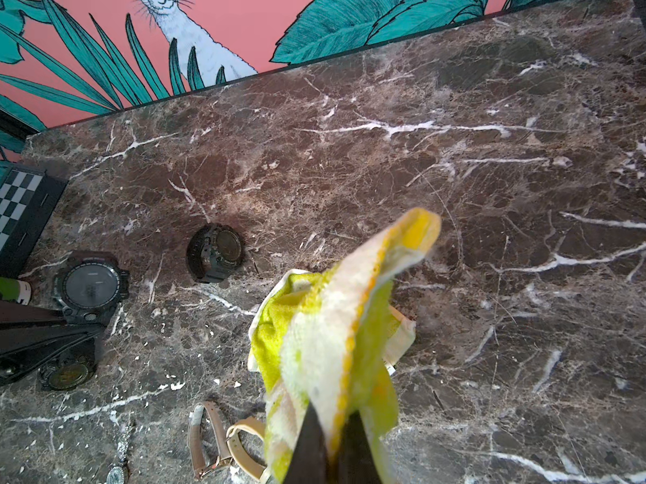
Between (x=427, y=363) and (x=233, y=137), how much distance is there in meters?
0.408

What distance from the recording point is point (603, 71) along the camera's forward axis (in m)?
0.304

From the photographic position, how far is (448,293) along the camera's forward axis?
27.9 cm

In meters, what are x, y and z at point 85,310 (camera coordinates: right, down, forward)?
(-0.200, 0.054, 0.232)

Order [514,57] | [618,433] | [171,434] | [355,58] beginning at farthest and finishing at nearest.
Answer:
[355,58] → [514,57] → [171,434] → [618,433]

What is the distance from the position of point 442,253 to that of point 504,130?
6.23 inches

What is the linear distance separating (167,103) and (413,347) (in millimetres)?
574

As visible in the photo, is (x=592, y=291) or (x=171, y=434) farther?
(x=171, y=434)

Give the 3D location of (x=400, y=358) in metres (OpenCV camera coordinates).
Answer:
(0.079, 0.111, 0.274)

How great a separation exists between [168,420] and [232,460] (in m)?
0.097

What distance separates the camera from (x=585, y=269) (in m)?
0.251

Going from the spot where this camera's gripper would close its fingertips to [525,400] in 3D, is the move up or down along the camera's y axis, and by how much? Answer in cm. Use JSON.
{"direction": "down", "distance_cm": 7.8}

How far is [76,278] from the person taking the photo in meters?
0.229

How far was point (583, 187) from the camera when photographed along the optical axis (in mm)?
273

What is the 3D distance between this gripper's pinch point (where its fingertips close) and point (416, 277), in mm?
224

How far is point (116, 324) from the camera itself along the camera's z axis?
1.304ft

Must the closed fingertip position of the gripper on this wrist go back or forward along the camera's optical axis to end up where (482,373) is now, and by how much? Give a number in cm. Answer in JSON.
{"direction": "forward", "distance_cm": 15.5}

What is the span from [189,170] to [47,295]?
0.310 m

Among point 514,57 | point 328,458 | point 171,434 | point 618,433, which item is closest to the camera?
point 328,458

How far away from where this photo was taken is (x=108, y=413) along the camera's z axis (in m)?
0.355

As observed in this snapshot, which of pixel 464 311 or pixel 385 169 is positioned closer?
pixel 464 311

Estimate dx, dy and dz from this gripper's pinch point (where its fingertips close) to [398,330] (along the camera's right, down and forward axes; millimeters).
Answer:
(76, 34, 185)

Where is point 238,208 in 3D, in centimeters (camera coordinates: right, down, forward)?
(-12.2, -4.5, 39.8)

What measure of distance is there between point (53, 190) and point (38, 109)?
0.224 m

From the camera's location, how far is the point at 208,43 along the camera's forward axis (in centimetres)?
46.8

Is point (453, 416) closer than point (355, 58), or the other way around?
point (453, 416)

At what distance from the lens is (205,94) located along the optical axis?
0.498m
